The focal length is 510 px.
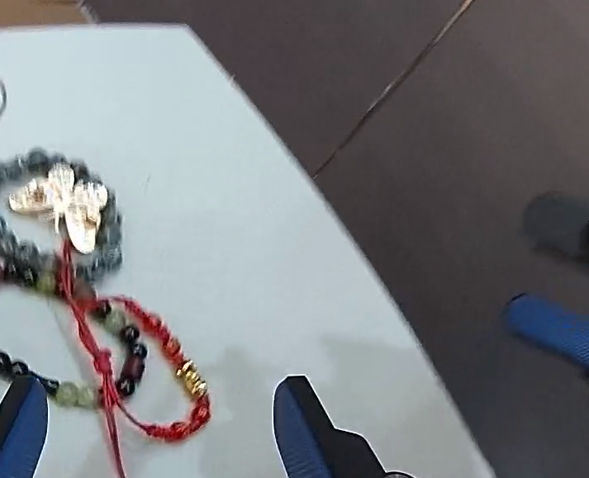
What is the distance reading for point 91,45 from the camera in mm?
271

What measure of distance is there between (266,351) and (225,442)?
48 mm

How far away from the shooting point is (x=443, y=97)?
58.3cm

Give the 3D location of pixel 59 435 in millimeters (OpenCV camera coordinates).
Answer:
(-75, 66, 147)

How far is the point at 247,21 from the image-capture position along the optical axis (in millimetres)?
754

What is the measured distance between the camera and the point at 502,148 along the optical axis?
0.548 metres

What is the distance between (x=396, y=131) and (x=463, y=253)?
0.171 meters

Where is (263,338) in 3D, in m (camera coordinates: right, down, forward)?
(-0.013, 0.044, 0.223)

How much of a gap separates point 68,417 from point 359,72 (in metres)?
0.595

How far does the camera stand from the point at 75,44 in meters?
0.264

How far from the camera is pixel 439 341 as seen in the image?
0.633 metres

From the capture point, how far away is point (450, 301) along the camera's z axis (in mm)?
617

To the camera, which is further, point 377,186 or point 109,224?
point 377,186

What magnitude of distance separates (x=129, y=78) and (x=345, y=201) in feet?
1.510

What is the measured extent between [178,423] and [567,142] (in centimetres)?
50.4

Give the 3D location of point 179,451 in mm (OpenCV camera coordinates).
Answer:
(-39, 78, 170)

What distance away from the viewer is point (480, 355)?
0.597m

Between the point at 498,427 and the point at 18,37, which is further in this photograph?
the point at 498,427

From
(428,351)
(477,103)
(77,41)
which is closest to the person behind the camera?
(77,41)

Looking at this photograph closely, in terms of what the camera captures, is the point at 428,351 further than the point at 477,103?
Yes

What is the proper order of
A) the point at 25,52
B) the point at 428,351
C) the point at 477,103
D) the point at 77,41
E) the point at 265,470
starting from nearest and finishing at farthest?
the point at 265,470 < the point at 25,52 < the point at 77,41 < the point at 477,103 < the point at 428,351

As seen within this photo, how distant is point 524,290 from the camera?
0.553m

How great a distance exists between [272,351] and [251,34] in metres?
0.652
